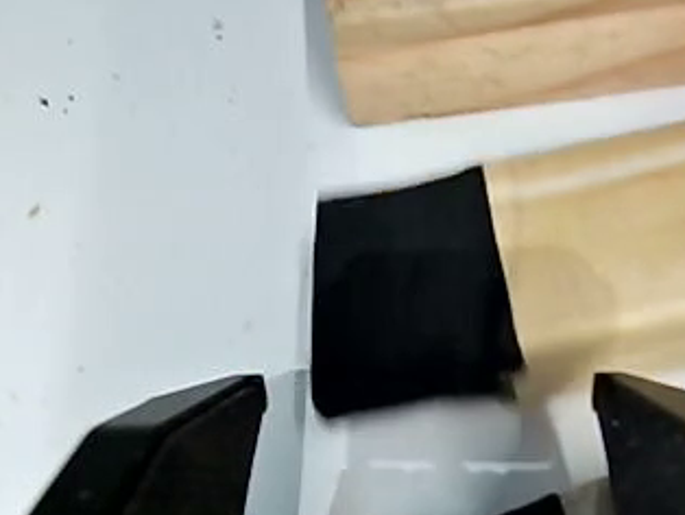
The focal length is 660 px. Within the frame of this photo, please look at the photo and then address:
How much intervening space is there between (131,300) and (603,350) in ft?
0.275

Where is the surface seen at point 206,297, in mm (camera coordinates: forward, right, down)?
(124, -24, 8)

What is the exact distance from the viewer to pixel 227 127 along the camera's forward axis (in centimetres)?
14.5

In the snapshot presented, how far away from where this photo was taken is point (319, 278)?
11.6 cm

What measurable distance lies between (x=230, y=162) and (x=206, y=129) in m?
0.011

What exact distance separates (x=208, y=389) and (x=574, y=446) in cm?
5.6

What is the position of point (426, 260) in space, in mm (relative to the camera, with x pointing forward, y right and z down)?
(109, 14, 0)

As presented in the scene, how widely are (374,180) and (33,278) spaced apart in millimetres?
66

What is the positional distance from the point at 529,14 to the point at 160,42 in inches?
3.19

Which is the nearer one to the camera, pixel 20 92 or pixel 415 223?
pixel 415 223

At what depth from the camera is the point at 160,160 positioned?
0.144 meters

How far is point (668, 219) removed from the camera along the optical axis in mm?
100

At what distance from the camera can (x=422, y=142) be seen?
13.9 centimetres

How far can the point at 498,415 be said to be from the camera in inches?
4.07

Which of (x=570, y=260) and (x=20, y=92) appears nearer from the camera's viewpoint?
(x=570, y=260)

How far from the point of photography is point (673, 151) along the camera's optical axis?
4.19 inches

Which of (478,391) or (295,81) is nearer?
(478,391)

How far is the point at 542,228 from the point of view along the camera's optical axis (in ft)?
0.339

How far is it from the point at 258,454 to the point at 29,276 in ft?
0.194

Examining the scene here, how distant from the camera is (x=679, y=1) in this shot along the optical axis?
0.408 ft

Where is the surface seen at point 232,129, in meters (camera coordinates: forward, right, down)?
(0.145, -0.021, -0.025)
